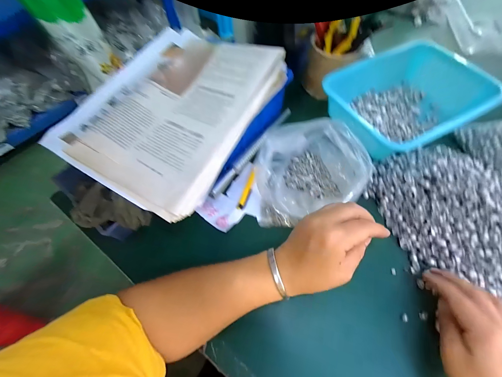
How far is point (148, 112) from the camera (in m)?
0.302
